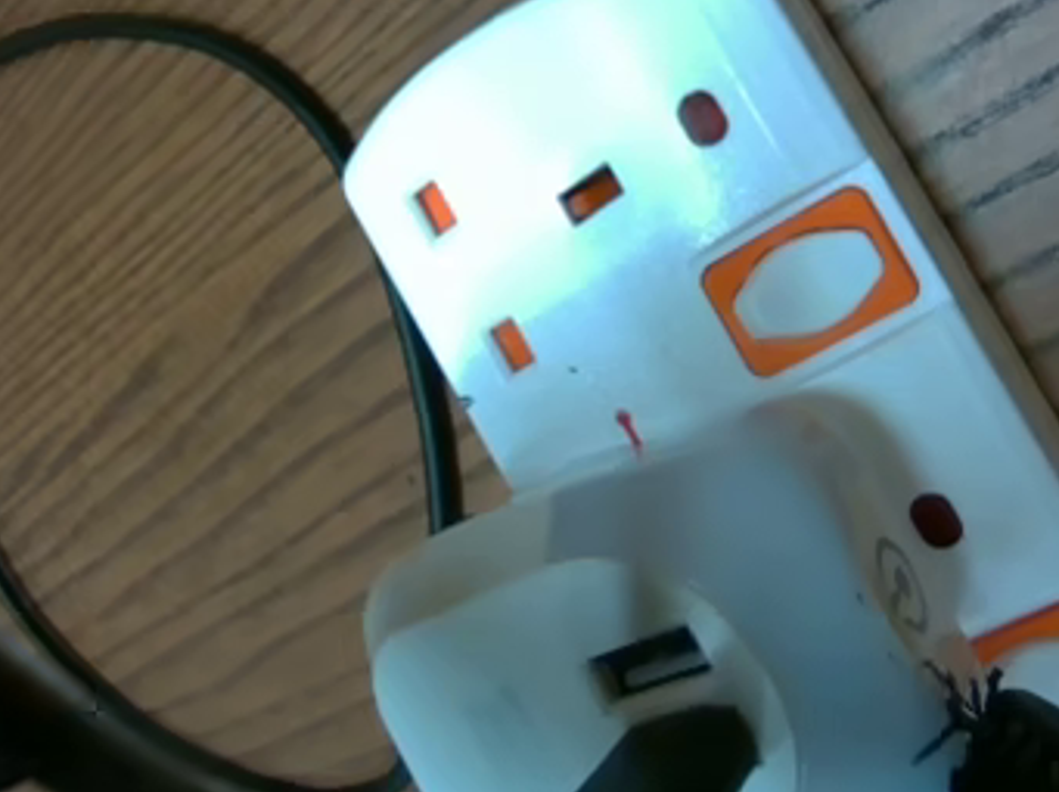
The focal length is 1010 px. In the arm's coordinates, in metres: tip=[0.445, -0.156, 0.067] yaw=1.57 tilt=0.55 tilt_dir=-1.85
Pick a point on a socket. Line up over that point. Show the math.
Socket: at (622, 159)
Spot straight below the gripper: (559, 660)
Error right in the image: about -0.009 m, after correcting for the viewing angle (in raw pixels, the point is right of the landing spot)
Error up in the image: about 0.051 m
Image right, in the arm's axes = (cos(yaw), sin(yaw)) = (cos(1.57), sin(1.57)) = (0.001, 1.000)
Image up, in the arm's axes = (-sin(yaw), cos(yaw)) = (-1.000, 0.001)
Move = error right * image right + error up * image up = -0.009 * (0.001, 1.000) + 0.051 * (-1.000, 0.001) = (-0.051, -0.009) m
Goal = tip + move = (0.445, -0.156) + (-0.051, -0.009) = (0.394, -0.165) m
Length of the move = sqrt((-0.051)^2 + (-0.009)^2) = 0.052 m
Lined up before the move (within 0.02 m)? 0.052 >= 0.02, so no
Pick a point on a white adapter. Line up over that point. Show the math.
White adapter: at (650, 591)
Spot straight below the gripper: (559, 660)
Error right in the image: about 0.010 m
Error up in the image: about 0.011 m
Image right, in the arm's axes = (cos(yaw), sin(yaw)) = (cos(1.57), sin(1.57)) = (0.001, 1.000)
Image up, in the arm's axes = (-sin(yaw), cos(yaw)) = (-1.000, 0.001)
Move = error right * image right + error up * image up = 0.010 * (0.001, 1.000) + 0.011 * (-1.000, 0.001) = (-0.011, 0.010) m
Goal = tip + move = (0.445, -0.156) + (-0.011, 0.010) = (0.434, -0.146) m
Length of the move = sqrt((-0.011)^2 + 0.010^2) = 0.015 m
Lined up before the move (within 0.02 m)? 0.015 < 0.02, so yes
